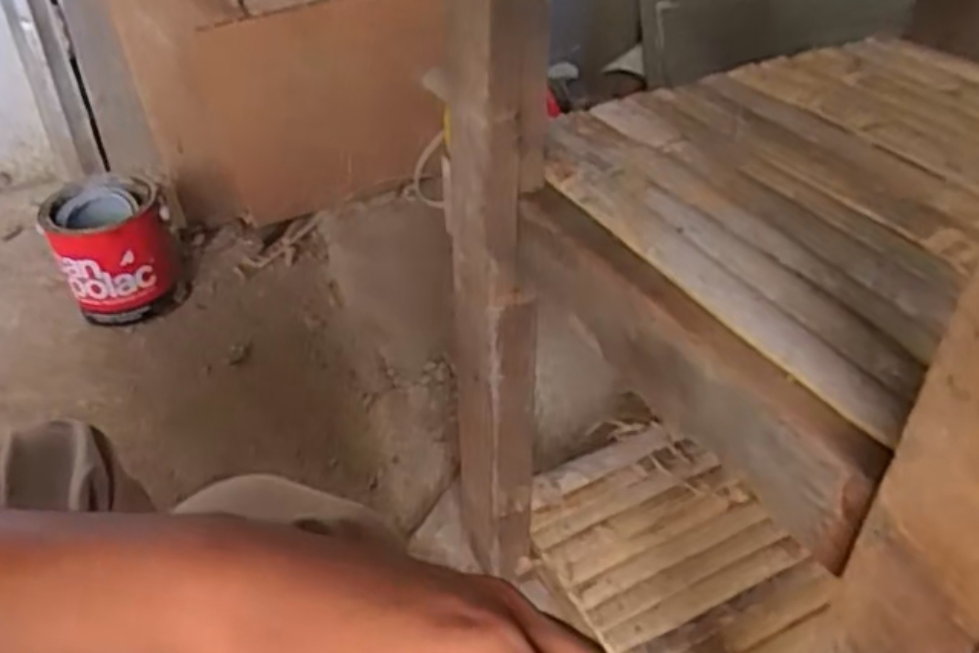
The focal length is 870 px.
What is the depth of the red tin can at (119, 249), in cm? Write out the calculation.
Opposite edges: (89, 177), (139, 321)
Actual span ≈ 21.1 cm
Apparent span = √((139 - 89)² + (321 - 177)²) = 152 px
Distance = focal length · actual span / apparent span = 870 · 21.1 / 152 = 120.8 cm
